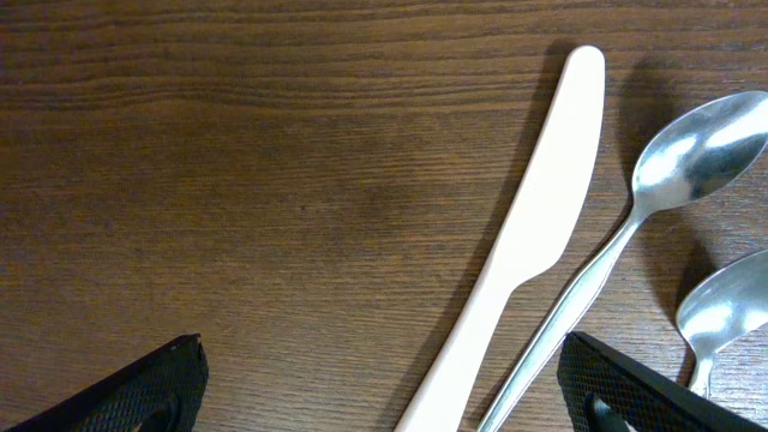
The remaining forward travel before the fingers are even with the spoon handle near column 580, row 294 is 4 cm.
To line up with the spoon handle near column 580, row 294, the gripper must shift right.
